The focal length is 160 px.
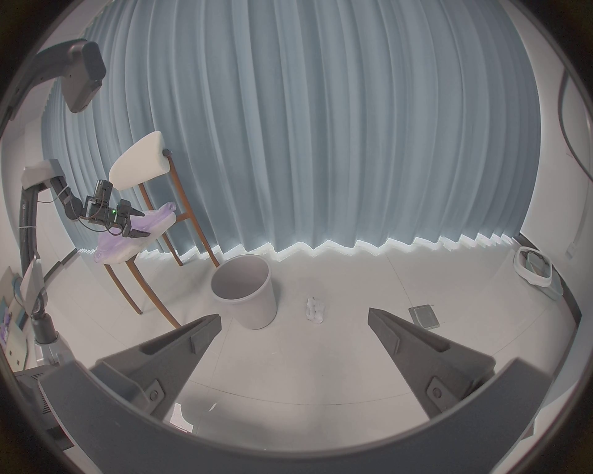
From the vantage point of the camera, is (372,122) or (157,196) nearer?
(372,122)

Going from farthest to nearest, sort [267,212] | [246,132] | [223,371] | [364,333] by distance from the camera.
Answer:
[267,212]
[246,132]
[364,333]
[223,371]

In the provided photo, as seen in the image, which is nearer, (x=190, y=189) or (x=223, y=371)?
(x=223, y=371)

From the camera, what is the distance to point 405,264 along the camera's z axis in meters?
0.795

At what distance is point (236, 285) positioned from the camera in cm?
67.1

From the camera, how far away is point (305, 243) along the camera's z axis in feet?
3.330

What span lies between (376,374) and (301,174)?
866 mm

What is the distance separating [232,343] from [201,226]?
690 millimetres

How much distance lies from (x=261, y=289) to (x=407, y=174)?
877mm

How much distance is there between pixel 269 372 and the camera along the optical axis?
427 millimetres

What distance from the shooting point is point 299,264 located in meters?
0.864

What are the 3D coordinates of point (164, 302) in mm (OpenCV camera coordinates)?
(-666, 328, 636)

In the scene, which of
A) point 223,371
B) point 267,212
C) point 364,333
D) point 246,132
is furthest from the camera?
point 267,212

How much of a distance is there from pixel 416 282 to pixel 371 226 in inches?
15.52

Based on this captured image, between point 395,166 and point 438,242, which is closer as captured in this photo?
point 395,166

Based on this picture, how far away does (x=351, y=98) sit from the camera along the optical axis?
1.773 feet

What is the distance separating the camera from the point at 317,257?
0.906 meters

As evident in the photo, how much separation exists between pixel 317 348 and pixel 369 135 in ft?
3.007

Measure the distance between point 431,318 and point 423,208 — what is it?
2.020 ft

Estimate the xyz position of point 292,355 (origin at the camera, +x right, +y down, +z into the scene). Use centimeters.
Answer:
(-1.2, 41.0, 48.1)

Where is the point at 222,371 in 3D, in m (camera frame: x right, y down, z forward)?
(-0.251, 0.457, 0.417)

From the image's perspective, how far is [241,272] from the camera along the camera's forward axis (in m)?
0.632

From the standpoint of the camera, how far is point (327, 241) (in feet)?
3.333
